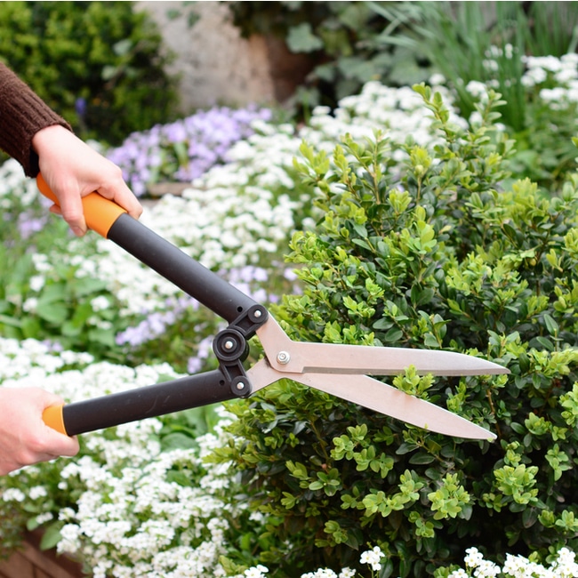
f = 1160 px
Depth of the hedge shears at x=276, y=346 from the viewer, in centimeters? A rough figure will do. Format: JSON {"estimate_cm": 124}
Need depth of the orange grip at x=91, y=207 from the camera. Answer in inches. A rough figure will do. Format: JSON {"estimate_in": 53}
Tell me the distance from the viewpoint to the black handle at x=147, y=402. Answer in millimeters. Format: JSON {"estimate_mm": 1234}
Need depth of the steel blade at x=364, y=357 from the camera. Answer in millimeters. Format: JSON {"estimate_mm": 1219}
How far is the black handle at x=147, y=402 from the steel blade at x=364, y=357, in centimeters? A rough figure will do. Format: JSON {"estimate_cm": 24}
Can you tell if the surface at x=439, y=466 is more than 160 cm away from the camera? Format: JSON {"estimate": false}
